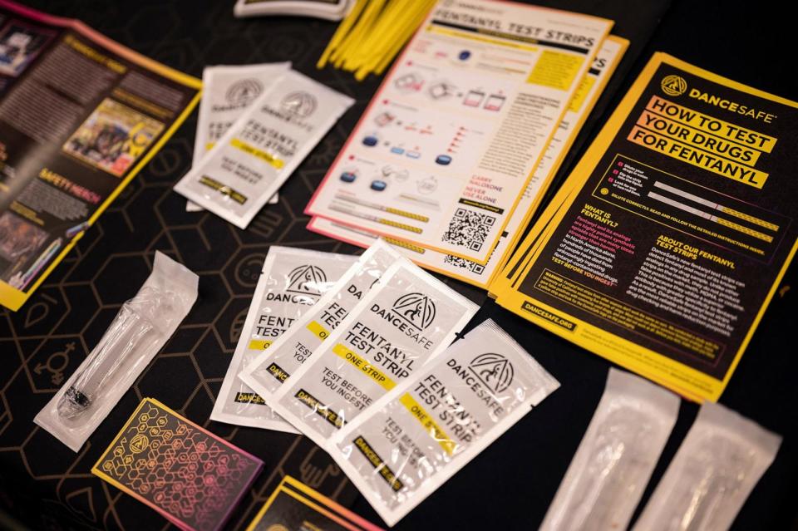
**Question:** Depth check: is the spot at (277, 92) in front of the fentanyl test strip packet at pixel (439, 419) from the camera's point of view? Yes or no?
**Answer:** no

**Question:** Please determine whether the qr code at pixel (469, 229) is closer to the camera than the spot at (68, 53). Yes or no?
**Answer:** yes

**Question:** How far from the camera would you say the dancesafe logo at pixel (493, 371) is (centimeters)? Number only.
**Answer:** 46.8

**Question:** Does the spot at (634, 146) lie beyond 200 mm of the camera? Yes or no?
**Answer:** yes

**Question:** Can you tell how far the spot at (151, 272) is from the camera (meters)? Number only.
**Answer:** 0.536

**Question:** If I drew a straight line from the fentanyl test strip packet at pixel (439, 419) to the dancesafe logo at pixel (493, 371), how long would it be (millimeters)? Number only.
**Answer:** 38

